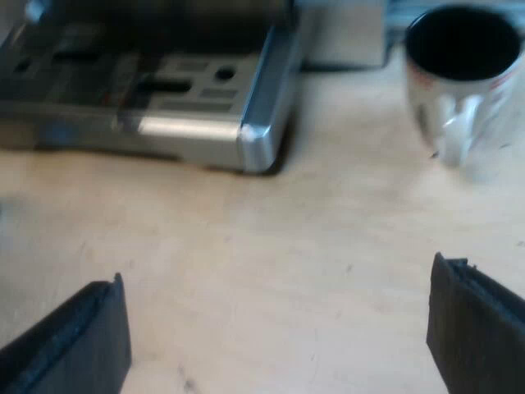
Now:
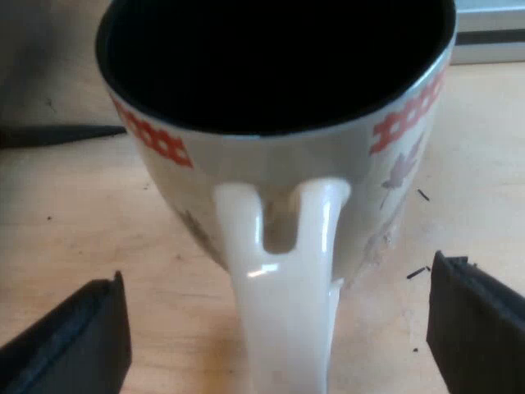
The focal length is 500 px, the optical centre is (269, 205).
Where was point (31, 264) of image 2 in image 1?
[328, 129]
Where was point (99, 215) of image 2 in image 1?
[356, 111]
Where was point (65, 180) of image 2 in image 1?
[338, 93]
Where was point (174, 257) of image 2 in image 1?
[391, 132]
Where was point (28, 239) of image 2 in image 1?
[324, 118]
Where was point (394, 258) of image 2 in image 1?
[495, 143]
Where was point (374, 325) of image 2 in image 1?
[479, 167]
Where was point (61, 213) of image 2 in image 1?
[338, 109]
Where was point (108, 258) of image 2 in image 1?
[361, 130]
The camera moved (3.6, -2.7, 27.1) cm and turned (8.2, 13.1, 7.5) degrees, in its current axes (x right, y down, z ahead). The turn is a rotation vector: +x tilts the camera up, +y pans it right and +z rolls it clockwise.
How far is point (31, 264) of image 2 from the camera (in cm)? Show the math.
Same point in image 1: (328, 129)
Lens distortion: small
Corrected for the turn = (328, 129) rotated by (-8.2, -13.1, -7.5) degrees = (208, 202)
Parallax in x = 208 - 31 = 177 px
Pixels from centre = 208 - 269 = -61 px
Depth = (focal length · move right - pixels from centre · move ahead) / parallax = (500 · 3.6 - (-61) · 27.1) / 177 = (1800 - (-1653.1)) / 177 = 3453.1 / 177 = 19.5 cm
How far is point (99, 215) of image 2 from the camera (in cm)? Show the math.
Same point in image 1: (356, 111)
Lens distortion: small
Corrected for the turn = (356, 111) rotated by (-8.2, -13.1, -7.5) degrees = (232, 182)
Parallax in x = 232 - 99 = 133 px
Pixels from centre = 232 - 269 = -37 px
Depth = (focal length · move right - pixels from centre · move ahead) / parallax = (500 · 3.6 - (-37) · 27.1) / 133 = (1800 - (-1002.7)) / 133 = 2802.7 / 133 = 21.1 cm
